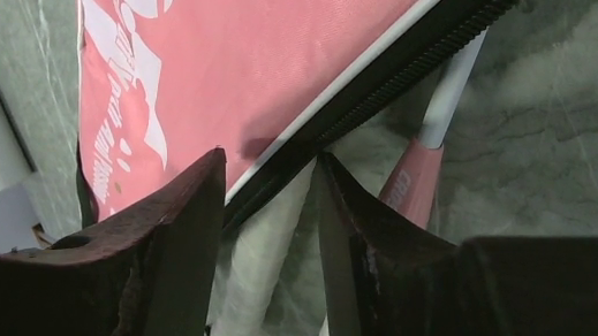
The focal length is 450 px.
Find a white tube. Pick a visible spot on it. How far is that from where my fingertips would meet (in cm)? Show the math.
Where the fingertips would meet: pixel (270, 160), depth ≈ 14.9 cm
White tube: pixel (263, 243), depth ≈ 20.1 cm
Forward = object depth - fingertip depth = 20.1 - 14.9 = 5.2 cm
Right of the fingertips ≈ -0.5 cm
Down from the fingertips ≈ 4.4 cm
Straight-line distance = sqrt(forward^2 + right^2 + down^2) = sqrt(5.2^2 + (-0.5)^2 + 4.4^2) = 6.8 cm
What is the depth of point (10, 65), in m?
0.470
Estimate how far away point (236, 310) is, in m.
0.241
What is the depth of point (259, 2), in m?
0.131
